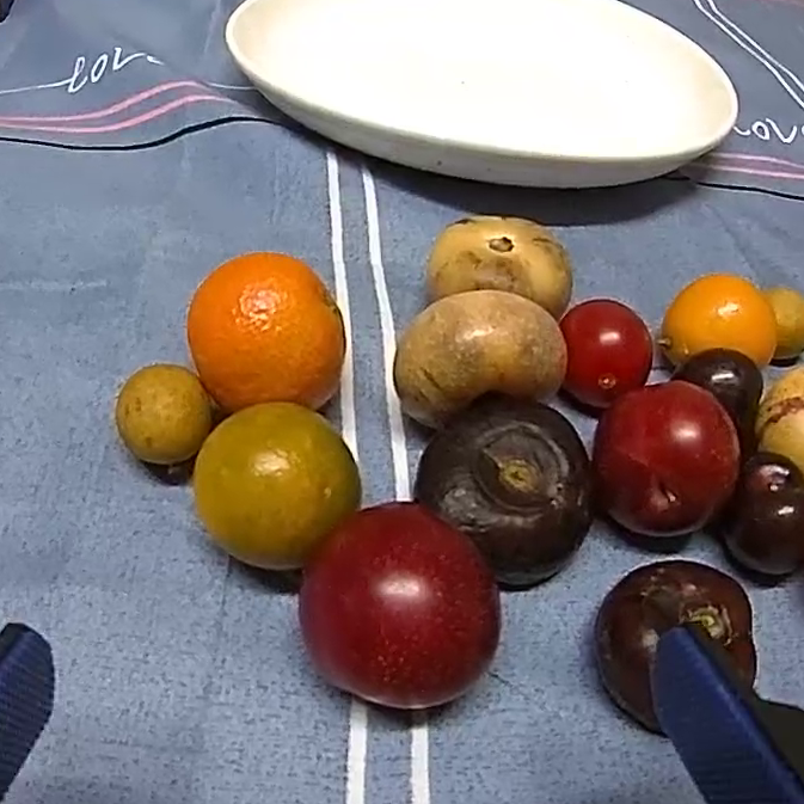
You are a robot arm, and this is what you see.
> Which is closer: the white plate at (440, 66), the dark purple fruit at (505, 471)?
It's the dark purple fruit.
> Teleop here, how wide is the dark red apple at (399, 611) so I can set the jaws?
Just about 4.0 cm.
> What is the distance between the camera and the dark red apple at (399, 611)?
Depth: 13.0 cm.
